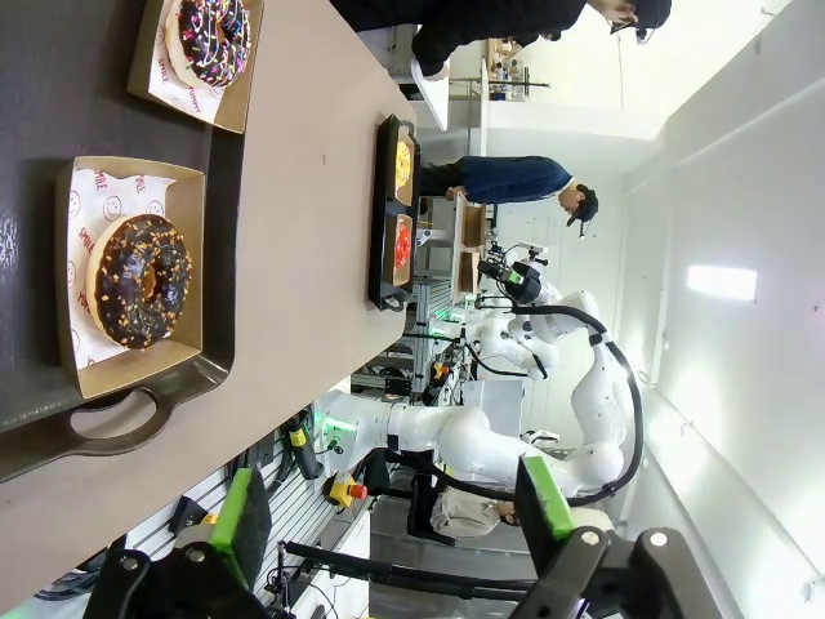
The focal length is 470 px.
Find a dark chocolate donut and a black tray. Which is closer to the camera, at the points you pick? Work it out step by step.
Dark chocolate donut: at (145, 263), depth ≈ 27.3 cm
Black tray: at (388, 297), depth ≈ 97.6 cm
Compare the depths: 27.3 < 97.6
Closer: dark chocolate donut
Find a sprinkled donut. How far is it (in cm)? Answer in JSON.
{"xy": [208, 31], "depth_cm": 28.8}
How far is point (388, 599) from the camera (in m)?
3.585
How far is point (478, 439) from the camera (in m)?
1.003
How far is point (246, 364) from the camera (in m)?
0.496
